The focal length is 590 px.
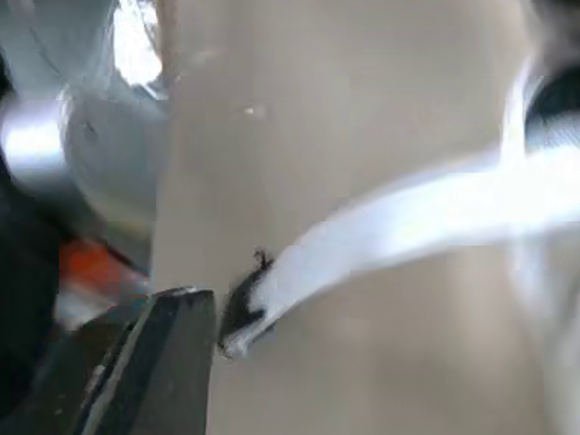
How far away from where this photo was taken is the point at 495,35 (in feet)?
0.612

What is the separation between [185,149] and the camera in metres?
0.187

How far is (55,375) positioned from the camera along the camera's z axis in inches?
2.70

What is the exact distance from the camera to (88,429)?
2.39 inches

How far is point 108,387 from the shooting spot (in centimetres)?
6.6

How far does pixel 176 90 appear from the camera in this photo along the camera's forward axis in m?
0.199

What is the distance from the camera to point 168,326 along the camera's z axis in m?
0.080

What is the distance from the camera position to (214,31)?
203mm
